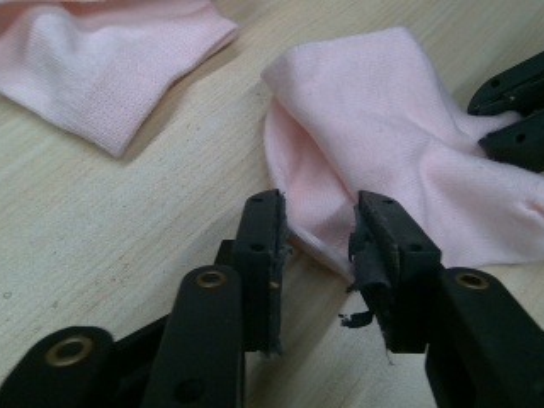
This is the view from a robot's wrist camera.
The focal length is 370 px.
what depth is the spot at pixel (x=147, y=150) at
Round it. approximately 0.12 m
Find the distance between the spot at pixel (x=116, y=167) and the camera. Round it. approximately 0.12 m
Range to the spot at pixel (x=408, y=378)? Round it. approximately 0.10 m
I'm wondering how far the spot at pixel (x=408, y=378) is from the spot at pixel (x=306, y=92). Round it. approximately 0.09 m
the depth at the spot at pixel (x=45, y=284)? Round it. approximately 0.10 m
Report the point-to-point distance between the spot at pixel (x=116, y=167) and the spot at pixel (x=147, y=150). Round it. approximately 0.01 m
